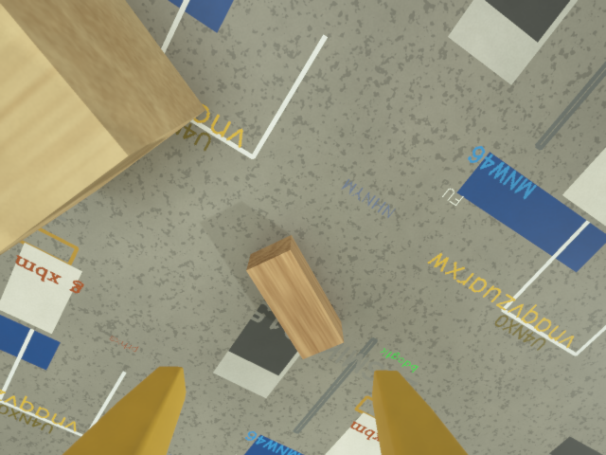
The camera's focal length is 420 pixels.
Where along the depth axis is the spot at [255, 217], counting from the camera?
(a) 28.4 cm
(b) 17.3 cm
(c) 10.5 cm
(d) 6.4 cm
(b)
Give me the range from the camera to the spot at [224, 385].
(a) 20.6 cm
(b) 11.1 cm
(a)
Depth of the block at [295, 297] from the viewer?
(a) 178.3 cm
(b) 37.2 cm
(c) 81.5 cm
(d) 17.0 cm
(d)
